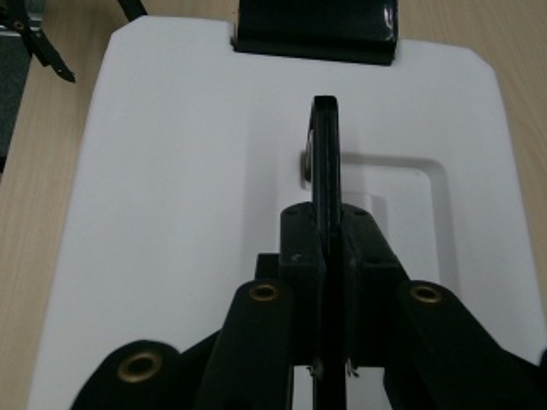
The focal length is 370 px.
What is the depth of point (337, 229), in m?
0.095
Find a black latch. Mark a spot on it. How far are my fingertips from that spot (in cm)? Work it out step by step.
Where the fingertips would meet: pixel (314, 226), depth ≈ 11.2 cm
Black latch: pixel (337, 29), depth ≈ 14.7 cm
Ahead = object depth - fingertip depth = 14.7 - 11.2 = 3.5 cm
Right of the fingertips ≈ 1.2 cm
Down from the fingertips ≈ -7.6 cm
Total distance = √(ahead² + right² + down²) = √(3.5² + 1.2² + (-7.6)²) = 8.5 cm
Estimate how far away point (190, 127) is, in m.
0.136
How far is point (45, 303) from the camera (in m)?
0.278
